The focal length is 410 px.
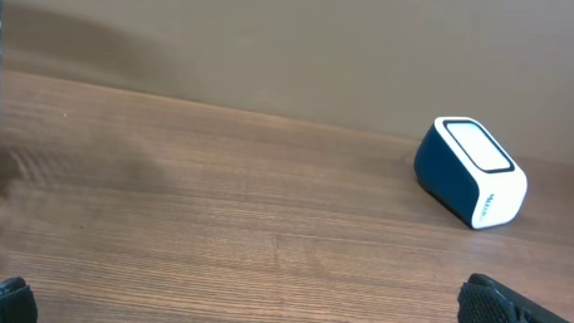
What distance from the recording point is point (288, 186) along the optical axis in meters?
0.469

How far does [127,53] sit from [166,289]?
1.287 feet

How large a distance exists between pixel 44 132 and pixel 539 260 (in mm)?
567

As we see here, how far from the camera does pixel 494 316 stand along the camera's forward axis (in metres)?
0.081

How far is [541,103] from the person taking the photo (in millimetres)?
681

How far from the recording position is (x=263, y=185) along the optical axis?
45.9cm

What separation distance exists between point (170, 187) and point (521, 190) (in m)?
0.400

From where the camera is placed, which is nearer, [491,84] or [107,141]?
[107,141]

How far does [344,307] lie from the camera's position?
0.336 metres

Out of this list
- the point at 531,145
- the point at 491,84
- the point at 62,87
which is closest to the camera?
the point at 62,87

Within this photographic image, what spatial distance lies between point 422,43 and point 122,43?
432 millimetres

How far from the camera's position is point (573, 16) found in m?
0.609

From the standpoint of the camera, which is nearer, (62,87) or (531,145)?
(62,87)

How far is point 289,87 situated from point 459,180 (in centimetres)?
27.1

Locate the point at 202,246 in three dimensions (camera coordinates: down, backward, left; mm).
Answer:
(74, -352, 74)

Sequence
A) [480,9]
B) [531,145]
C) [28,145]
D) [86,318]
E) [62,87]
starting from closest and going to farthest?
[86,318] < [28,145] < [62,87] < [480,9] < [531,145]

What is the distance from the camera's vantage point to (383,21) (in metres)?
0.584

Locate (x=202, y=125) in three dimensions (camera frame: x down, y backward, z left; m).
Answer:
(-0.050, -0.547, 0.115)

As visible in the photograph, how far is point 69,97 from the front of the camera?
523mm

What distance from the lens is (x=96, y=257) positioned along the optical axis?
310 mm

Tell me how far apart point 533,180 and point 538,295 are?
29.6 cm

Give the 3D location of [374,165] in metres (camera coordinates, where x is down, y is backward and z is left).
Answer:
(0.005, -0.572, -0.118)

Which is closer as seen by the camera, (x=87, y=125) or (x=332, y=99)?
(x=87, y=125)
